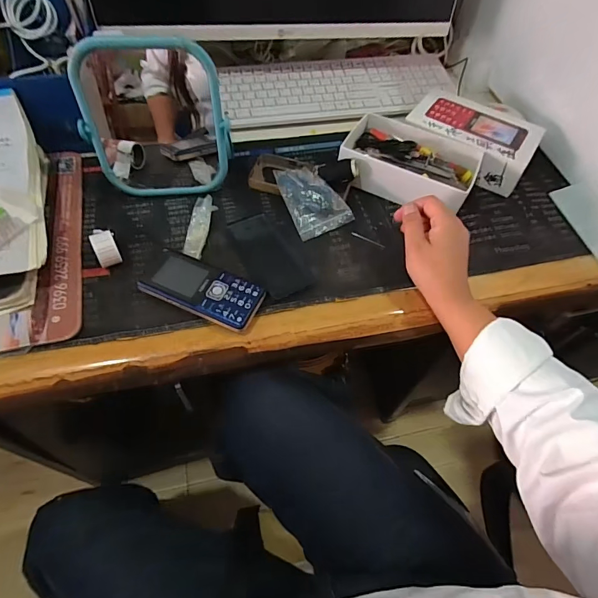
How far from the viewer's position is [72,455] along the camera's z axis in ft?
2.816

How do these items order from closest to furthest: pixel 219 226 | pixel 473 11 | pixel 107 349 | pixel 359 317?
pixel 107 349
pixel 359 317
pixel 219 226
pixel 473 11

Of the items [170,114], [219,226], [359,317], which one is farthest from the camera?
[170,114]

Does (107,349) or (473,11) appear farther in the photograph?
(473,11)

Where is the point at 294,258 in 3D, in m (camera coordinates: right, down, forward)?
(-0.005, -0.047, 0.465)

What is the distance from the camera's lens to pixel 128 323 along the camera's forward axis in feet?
1.344

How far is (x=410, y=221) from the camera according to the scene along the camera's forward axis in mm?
440

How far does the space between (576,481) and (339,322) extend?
0.241 metres

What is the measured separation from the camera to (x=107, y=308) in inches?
16.42

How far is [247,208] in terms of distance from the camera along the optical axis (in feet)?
1.658

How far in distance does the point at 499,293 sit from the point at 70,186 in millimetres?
552

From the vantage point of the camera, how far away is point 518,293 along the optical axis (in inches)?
18.55

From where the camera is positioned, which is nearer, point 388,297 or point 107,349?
point 107,349

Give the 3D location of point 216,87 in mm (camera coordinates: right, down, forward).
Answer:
(-90, -229, 429)

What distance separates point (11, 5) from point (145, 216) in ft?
0.995

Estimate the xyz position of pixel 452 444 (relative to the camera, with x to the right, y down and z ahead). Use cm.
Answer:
(40.1, 37.8, 103.2)

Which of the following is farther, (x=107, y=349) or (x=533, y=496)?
(x=107, y=349)

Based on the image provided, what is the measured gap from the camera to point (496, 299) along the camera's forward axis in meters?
0.465

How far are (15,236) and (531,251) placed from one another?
0.588 m

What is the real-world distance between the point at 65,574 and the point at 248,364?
338mm

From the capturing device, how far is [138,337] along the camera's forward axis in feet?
1.318

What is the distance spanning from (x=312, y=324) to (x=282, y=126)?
347 millimetres

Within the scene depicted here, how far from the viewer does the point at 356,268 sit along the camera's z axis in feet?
1.521
